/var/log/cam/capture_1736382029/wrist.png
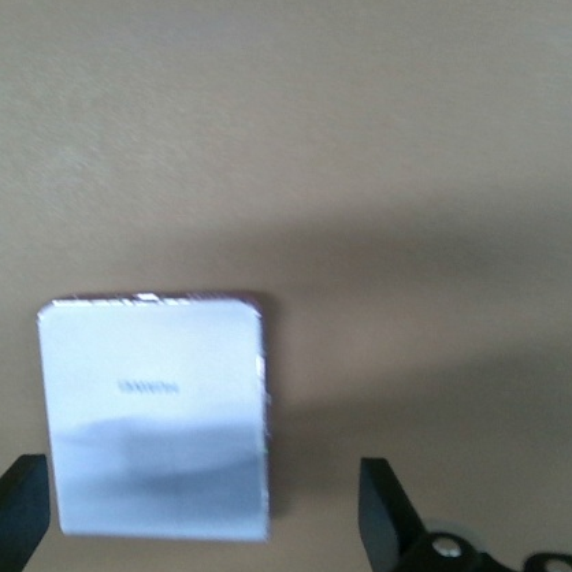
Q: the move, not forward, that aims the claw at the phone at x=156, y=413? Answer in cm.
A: 1.9cm to the left and 1.2cm up
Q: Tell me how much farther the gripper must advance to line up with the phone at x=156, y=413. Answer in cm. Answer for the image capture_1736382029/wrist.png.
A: 1.6cm
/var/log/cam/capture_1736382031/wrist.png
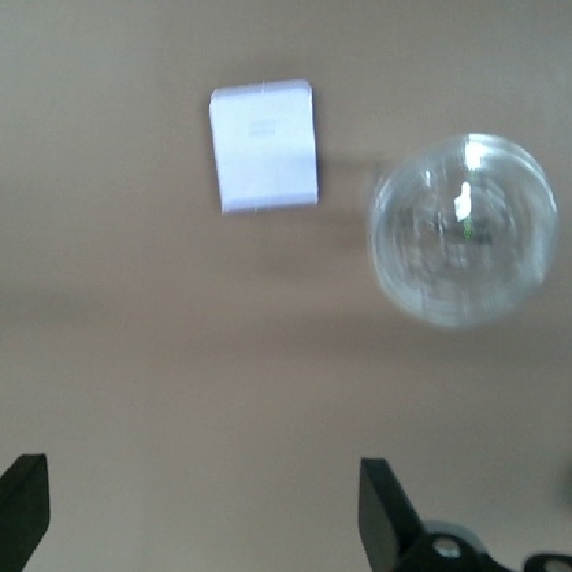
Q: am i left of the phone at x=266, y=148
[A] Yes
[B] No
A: [A] Yes
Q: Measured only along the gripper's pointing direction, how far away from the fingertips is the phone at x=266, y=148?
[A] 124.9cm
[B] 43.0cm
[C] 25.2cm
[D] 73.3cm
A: [C] 25.2cm
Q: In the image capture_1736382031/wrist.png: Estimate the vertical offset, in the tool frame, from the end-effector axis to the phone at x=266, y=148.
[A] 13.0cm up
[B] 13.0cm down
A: [A] 13.0cm up
